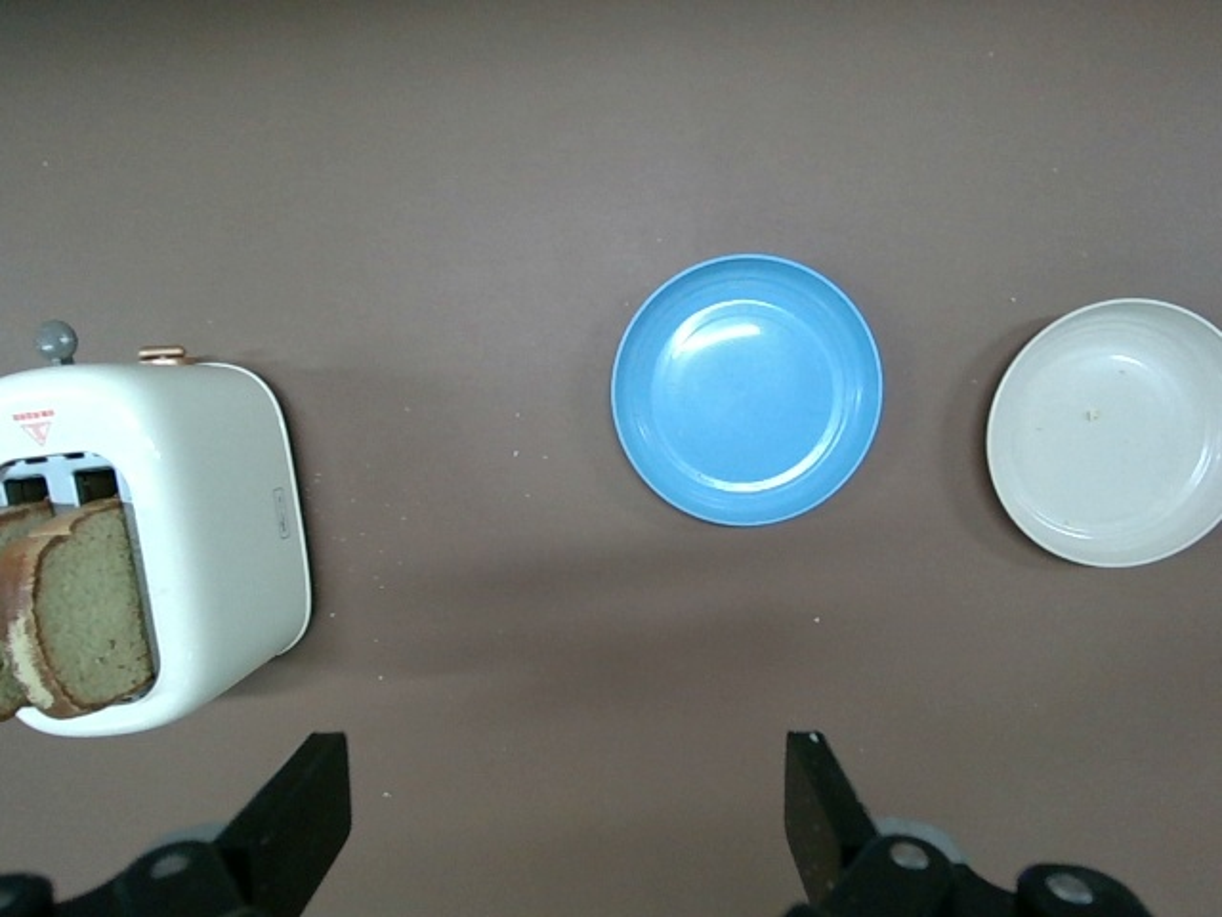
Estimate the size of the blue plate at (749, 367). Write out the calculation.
Physical size: about 19.9 cm
Edges: (611, 389), (881, 389)
Size in the image = 881 - 611 = 270 px
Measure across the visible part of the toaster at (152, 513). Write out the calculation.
Physical size: about 21.9 cm
Edges: (140, 360), (169, 720)
Size in the image = sqrt((169 - 140)^2 + (720 - 360)^2) = 361 px
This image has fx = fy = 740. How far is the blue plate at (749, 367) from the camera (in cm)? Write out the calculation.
Distance from the camera = focal length * physical size / size in the image = 740 * 19.9 / 270 = 54.5 cm
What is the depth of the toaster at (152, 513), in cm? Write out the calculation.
Distance from the camera = focal length * physical size / size in the image = 740 * 21.9 / 361 = 44.9 cm
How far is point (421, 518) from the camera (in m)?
0.584
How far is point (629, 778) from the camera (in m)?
0.602
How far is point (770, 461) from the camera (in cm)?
56.5
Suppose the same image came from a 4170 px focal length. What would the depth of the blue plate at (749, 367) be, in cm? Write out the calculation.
Distance from the camera = focal length * physical size / size in the image = 4170 * 19.9 / 270 = 307.3 cm
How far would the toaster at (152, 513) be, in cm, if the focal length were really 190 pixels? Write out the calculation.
Distance from the camera = focal length * physical size / size in the image = 190 * 21.9 / 361 = 11.5 cm
